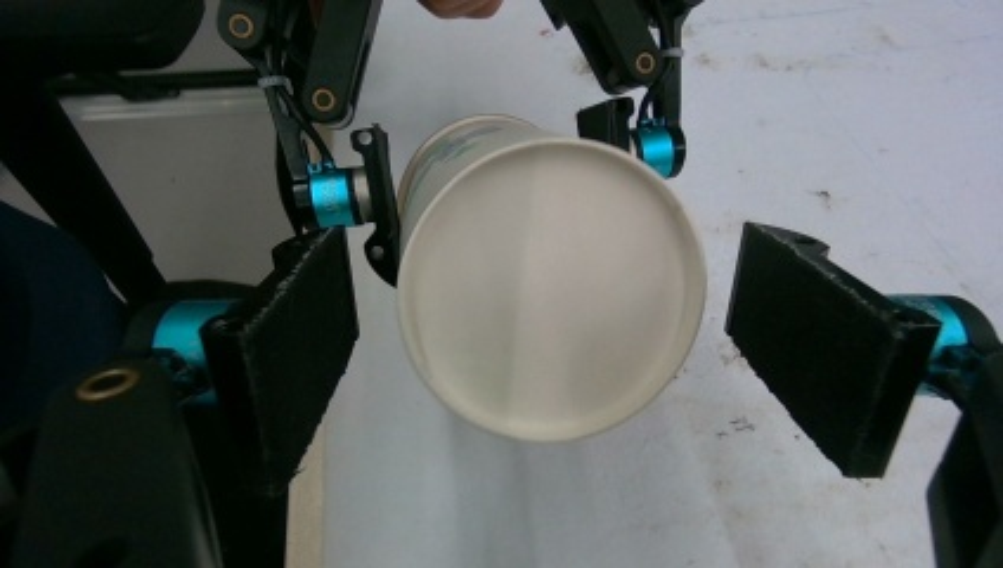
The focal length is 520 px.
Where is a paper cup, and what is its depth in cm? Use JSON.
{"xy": [552, 278], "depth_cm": 9.6}
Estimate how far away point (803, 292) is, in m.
0.085
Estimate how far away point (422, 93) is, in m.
0.320
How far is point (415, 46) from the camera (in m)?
0.350
